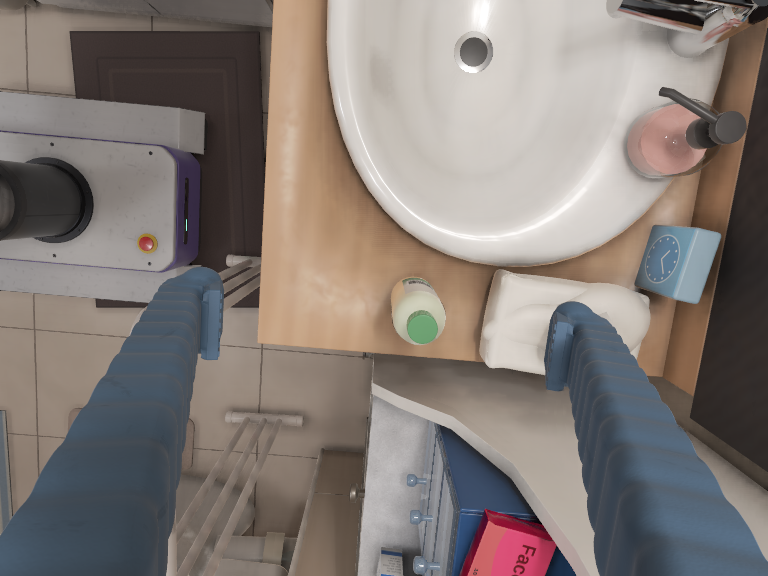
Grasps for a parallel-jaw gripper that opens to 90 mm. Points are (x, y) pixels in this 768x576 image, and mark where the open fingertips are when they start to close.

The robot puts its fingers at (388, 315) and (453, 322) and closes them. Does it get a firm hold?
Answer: Yes

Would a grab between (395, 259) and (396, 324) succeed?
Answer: No

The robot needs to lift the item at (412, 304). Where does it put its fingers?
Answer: [[387, 329], [451, 309]]

